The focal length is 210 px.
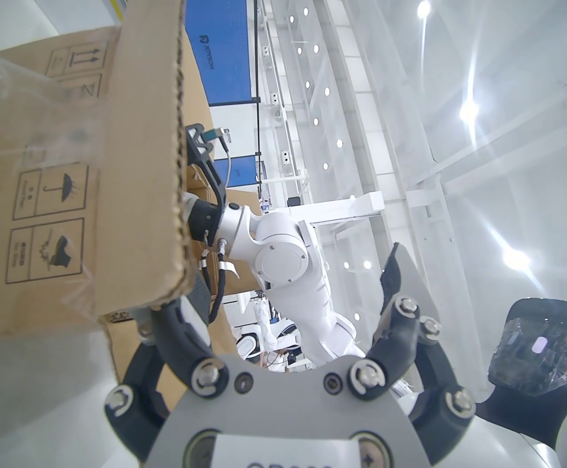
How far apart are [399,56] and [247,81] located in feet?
14.51

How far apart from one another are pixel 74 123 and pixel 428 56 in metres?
6.24

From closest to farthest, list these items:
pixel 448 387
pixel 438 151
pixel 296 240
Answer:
1. pixel 448 387
2. pixel 296 240
3. pixel 438 151

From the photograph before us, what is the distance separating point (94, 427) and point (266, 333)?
1.69 meters

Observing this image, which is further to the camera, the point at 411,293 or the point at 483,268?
the point at 483,268

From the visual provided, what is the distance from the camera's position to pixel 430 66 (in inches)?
163.36

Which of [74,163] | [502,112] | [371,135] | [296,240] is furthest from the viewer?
[371,135]

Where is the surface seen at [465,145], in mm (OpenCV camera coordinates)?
(3421, -1716, 3918)

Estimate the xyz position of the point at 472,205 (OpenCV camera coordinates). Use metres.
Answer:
(3.647, -0.549, 4.050)

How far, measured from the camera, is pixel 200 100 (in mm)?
344

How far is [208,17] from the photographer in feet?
5.91

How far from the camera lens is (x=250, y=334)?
200.6 centimetres

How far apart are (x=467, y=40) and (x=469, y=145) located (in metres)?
1.96

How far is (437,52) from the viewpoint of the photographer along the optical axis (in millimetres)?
3961

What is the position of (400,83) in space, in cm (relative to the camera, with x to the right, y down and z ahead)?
(261.3, -353.9, 478.5)

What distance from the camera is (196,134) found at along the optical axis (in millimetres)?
226

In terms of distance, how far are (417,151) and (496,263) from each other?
9.208 feet

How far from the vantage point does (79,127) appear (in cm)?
13.1

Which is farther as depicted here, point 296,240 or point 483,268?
point 483,268

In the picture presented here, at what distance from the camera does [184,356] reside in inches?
2.69

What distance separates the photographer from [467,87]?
3674 millimetres

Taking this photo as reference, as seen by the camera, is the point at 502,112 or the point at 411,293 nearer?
the point at 411,293

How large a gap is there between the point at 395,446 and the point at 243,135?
386.9cm
